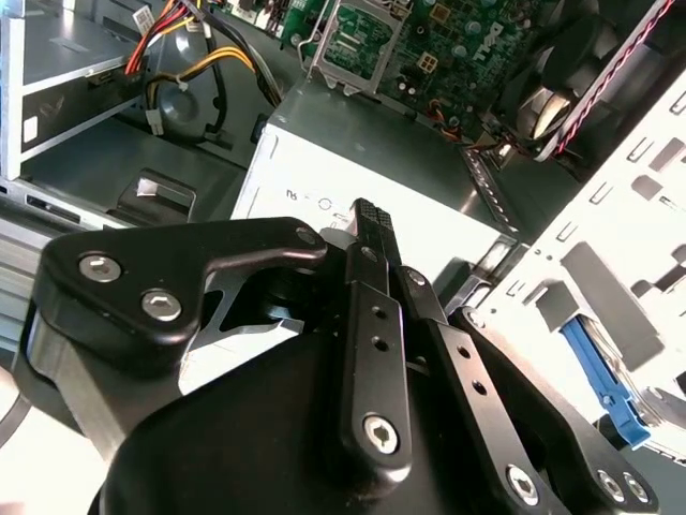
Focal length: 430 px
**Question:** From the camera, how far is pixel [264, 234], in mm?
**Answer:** Approx. 106 millimetres

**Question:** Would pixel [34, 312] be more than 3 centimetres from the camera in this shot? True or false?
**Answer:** True

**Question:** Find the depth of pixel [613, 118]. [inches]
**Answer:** Approx. 7.1 inches

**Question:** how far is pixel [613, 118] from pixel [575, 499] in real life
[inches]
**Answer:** Approx. 6.5 inches

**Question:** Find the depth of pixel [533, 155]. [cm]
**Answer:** Approx. 19.7 centimetres

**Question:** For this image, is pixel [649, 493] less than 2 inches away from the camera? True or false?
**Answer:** False

